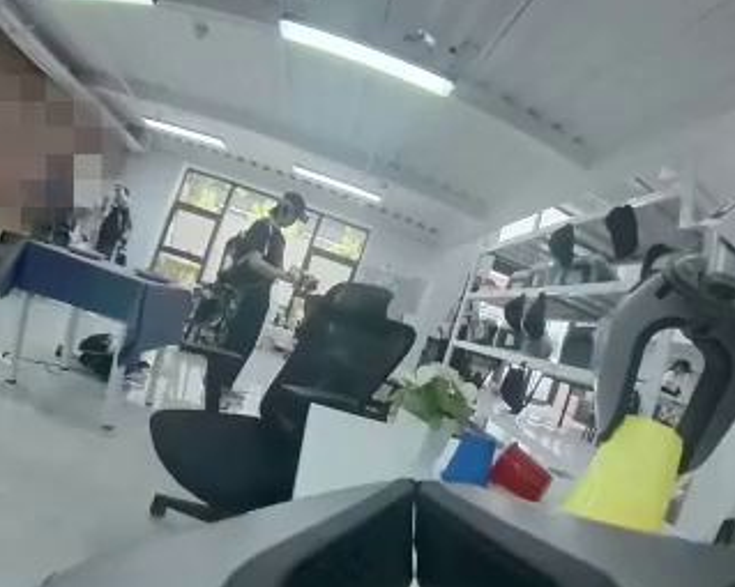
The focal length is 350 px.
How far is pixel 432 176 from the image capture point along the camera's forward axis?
4.213 m

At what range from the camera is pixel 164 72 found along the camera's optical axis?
3.448m

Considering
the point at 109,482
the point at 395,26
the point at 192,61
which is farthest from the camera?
the point at 192,61

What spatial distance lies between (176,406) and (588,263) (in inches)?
108.70

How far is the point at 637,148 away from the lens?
202.5cm

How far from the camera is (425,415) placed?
457 millimetres

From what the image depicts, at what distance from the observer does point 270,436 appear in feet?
3.984

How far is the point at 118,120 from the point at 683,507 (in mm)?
6851

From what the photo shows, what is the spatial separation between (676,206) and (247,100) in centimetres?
412.9

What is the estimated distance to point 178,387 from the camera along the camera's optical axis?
2.571 metres

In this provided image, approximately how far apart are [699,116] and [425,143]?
2.538 meters

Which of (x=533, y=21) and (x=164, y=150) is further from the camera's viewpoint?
(x=164, y=150)

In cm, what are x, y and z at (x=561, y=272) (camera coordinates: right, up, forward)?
(114.9, 13.6, 188.8)

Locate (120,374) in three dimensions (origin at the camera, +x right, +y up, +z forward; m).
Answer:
(-1.263, -0.391, 1.586)

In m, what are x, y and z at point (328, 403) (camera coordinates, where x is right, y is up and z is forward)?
(-0.106, -0.288, 0.885)

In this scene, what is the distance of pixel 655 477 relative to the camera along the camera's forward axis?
146 mm

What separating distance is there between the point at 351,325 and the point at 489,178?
3179mm

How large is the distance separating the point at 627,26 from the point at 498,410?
2.430 meters

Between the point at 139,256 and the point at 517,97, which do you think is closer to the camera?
the point at 517,97

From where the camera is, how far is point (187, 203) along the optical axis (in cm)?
503.7

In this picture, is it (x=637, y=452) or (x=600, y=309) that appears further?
(x=600, y=309)

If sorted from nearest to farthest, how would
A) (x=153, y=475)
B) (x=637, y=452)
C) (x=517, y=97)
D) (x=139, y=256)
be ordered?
(x=637, y=452)
(x=153, y=475)
(x=517, y=97)
(x=139, y=256)

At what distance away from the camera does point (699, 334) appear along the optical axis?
0.161 meters
